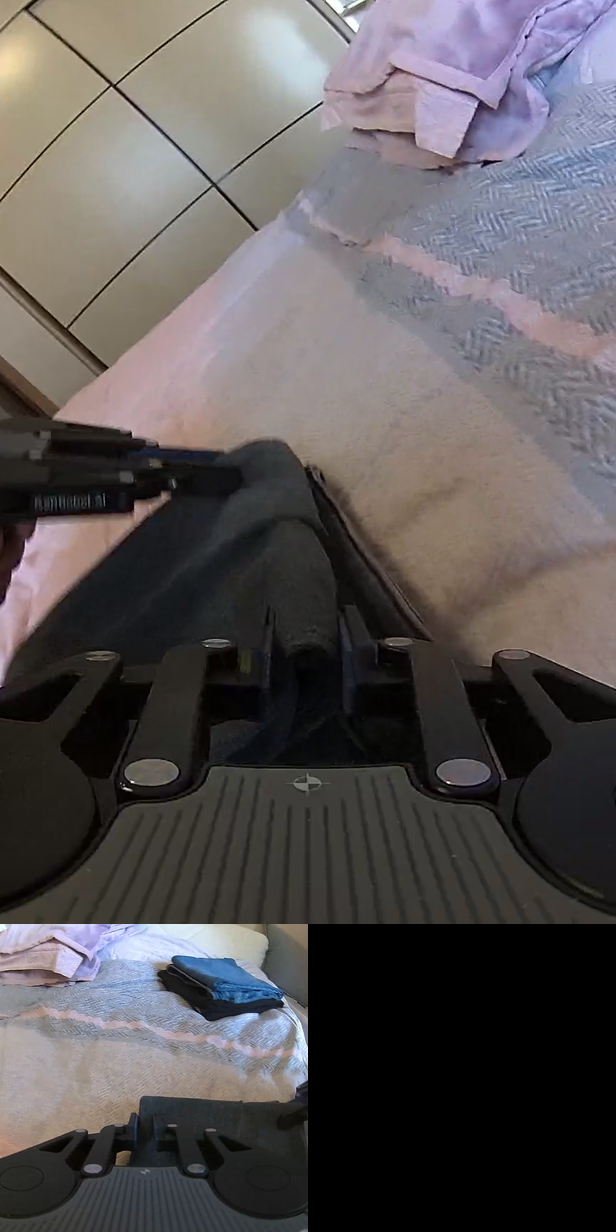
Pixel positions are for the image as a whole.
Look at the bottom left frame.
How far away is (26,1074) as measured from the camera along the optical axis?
0.250 metres

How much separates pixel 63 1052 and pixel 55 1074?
48 millimetres

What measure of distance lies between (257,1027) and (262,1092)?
0.170m

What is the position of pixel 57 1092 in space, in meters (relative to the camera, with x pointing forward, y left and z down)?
(0.240, 0.148, 0.022)

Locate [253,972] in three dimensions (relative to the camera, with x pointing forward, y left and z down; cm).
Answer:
(55.3, -42.4, -44.0)

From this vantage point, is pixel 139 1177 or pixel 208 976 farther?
pixel 208 976

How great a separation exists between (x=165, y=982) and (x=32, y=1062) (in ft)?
1.219

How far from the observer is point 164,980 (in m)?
0.423

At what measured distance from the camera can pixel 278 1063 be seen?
0.279 metres

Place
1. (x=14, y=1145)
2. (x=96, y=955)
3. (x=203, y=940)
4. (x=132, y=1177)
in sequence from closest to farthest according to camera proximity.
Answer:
(x=132, y=1177)
(x=14, y=1145)
(x=96, y=955)
(x=203, y=940)

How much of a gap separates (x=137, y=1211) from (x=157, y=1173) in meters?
0.019

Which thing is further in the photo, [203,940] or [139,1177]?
[203,940]

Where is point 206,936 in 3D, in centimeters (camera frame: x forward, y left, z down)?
(57.1, -23.9, -63.0)

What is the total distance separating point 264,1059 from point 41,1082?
0.401 meters

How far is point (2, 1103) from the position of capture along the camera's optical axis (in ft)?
0.701

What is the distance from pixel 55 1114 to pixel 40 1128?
0.033 m

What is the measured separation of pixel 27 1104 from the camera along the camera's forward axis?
0.726 feet

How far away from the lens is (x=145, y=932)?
56.9cm

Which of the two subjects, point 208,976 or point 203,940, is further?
point 203,940

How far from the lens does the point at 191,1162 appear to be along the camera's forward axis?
65 mm

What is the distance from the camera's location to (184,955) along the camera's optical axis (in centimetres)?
52.8

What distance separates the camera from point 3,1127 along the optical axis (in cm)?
19.4

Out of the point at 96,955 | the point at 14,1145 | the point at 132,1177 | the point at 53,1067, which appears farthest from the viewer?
the point at 96,955
